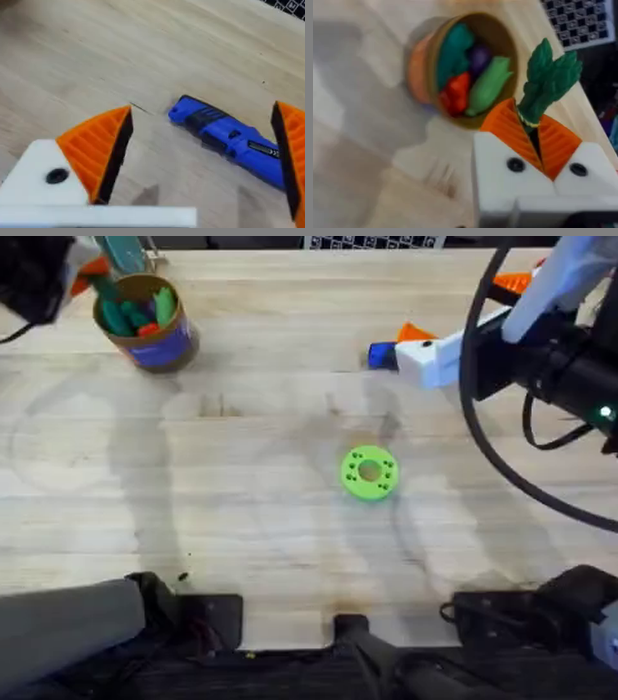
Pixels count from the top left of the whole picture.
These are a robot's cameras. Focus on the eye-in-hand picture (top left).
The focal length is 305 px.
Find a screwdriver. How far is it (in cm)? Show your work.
Location: (225, 138)
Opposite edges: (223, 156), (242, 123)
Span in the image = sqrt((242 - 223)**2 + (156 - 123)**2) = 38 px
Real span ~ 5.2 cm
Distance from the camera = focal length * real span / span in the image = 305 * 5.2 / 38 = 41.7 cm
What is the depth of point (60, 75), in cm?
44.1
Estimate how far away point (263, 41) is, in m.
0.535
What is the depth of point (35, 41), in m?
0.464
